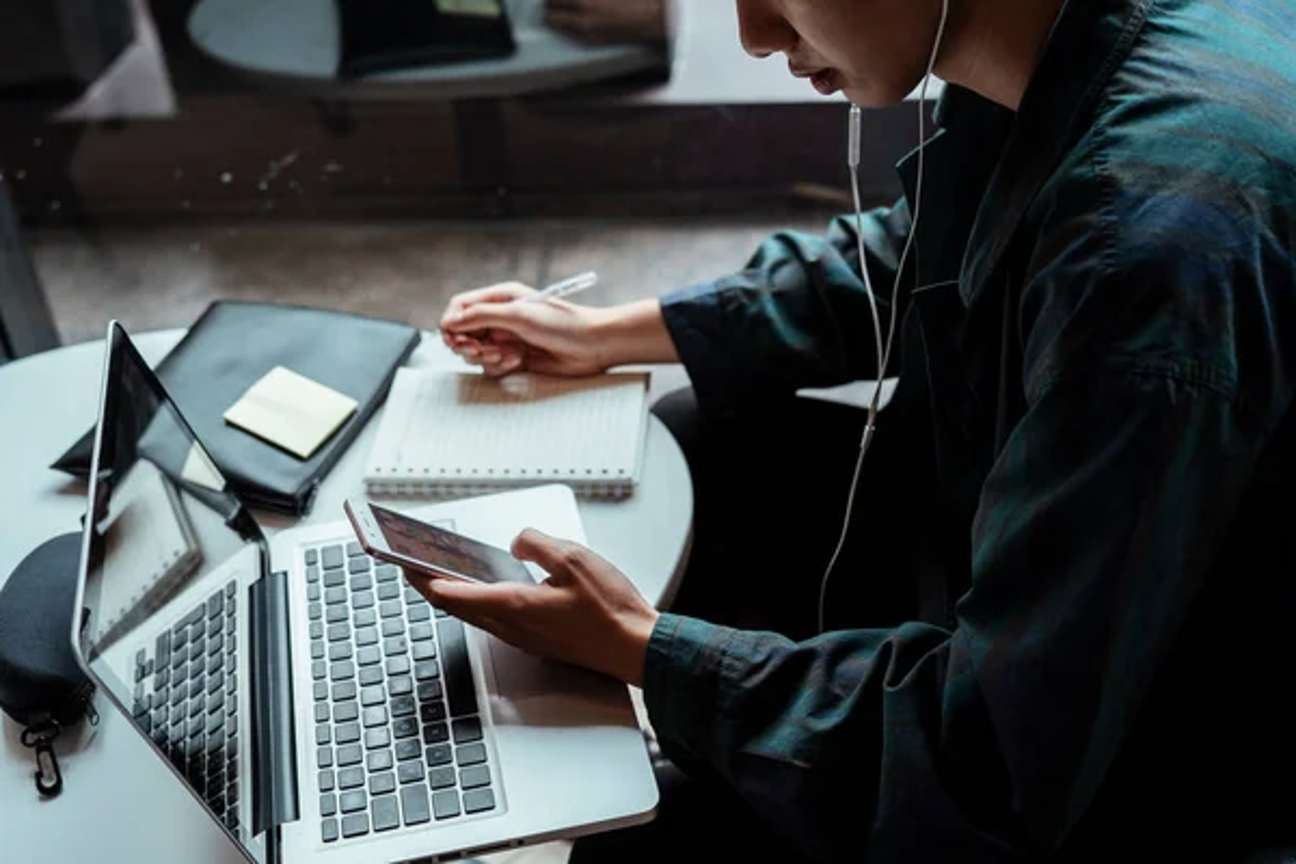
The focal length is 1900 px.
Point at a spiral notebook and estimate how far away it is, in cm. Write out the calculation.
Pixel: (508, 435)
Endpoints: (374, 441), (646, 426)
Size in the image = √((646 − 374)² + (441 − 426)²) = 272 px
Actual size ≈ 19.7 cm
Depth = focal length × actual size ÷ size in the image = 1900 × 19.7 ÷ 272 = 137.6 cm
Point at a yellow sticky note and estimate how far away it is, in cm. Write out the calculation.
Pixel: (290, 411)
Endpoints: (230, 409), (353, 413)
Size in the image = √((353 − 230)² + (413 − 409)²) = 123 px
Actual size ≈ 9.0 cm
Depth = focal length × actual size ÷ size in the image = 1900 × 9.0 ÷ 123 = 139.0 cm
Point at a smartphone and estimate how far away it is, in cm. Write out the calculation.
Pixel: (430, 547)
Endpoints: (346, 515), (534, 582)
Size in the image = √((534 − 346)² + (582 − 515)²) = 200 px
Actual size ≈ 12.9 cm
Depth = focal length × actual size ÷ size in the image = 1900 × 12.9 ÷ 200 = 122.5 cm
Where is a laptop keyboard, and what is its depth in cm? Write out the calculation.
Pixel: (389, 703)
Endpoints: (353, 543), (420, 824)
Size in the image = √((420 − 353)² + (824 − 543)²) = 289 px
Actual size ≈ 18.4 cm
Depth = focal length × actual size ÷ size in the image = 1900 × 18.4 ÷ 289 = 121.0 cm
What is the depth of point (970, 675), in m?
1.097
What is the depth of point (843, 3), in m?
1.128
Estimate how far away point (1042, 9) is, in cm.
113.5
